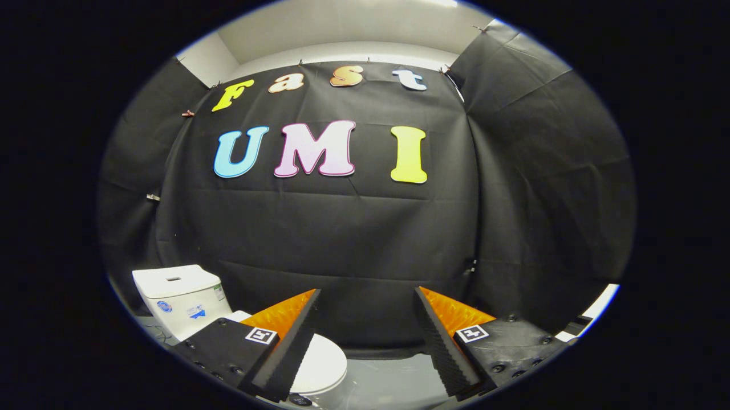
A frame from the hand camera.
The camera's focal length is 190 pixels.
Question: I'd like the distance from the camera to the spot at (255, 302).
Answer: 627 millimetres

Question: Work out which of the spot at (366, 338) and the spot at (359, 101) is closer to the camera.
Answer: The spot at (366, 338)

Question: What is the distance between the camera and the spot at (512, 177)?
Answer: 669 millimetres

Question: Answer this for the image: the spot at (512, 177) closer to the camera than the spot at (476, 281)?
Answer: Yes

